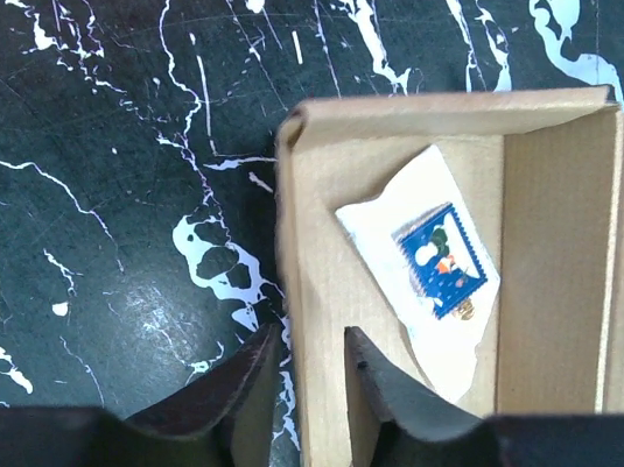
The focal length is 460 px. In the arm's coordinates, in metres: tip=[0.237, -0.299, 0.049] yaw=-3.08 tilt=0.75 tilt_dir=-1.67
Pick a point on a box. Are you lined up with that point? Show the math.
Box: at (574, 185)
Going straight down, the gripper lands at: (297, 315)
Error right in the picture ≈ 0.090 m
Error up in the picture ≈ 0.052 m
Picture right, in the arm's axes = (cos(yaw), sin(yaw)) = (cos(-3.08), sin(-3.08)) = (-0.998, -0.062)
Picture up, in the arm's axes = (-sin(yaw), cos(yaw)) = (0.062, -0.998)
Move = error right · picture right + error up · picture up = 0.090 · (-0.998, -0.062) + 0.052 · (0.062, -0.998) = (-0.087, -0.057) m
Target = tip + move = (0.237, -0.299) + (-0.087, -0.057) = (0.150, -0.356) m
Length of the move = √((-0.087)² + (-0.057)²) = 0.104 m
Lined up (within 0.02 m)? 0.104 ≥ 0.02, so no
